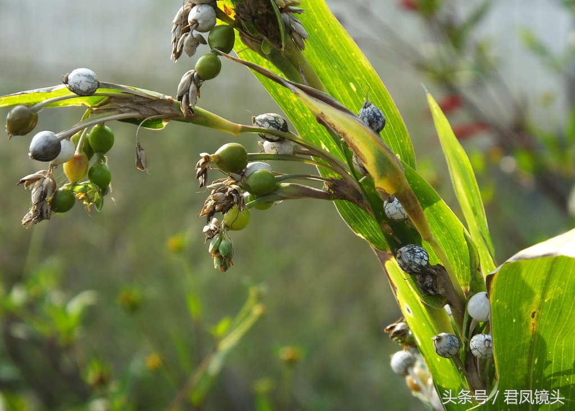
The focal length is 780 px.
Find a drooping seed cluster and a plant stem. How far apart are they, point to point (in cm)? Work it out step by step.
Drooping seed cluster: pixel (65, 154), depth ≈ 19.9 cm
Plant stem: pixel (287, 158), depth ≈ 20.8 cm
Gap across the image ≈ 5.6 cm
Depth gap = 20.8 - 19.9 = 0.9 cm
Distance = √(gap across the image² + depth gap²) = √(5.6² + 0.9²) = 5.7 cm
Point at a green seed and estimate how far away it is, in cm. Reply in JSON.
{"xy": [231, 158], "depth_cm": 19.6}
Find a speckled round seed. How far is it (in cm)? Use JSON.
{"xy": [270, 125], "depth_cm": 20.5}
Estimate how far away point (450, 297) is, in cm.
21.7
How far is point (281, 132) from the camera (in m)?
0.20
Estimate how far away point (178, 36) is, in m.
0.20
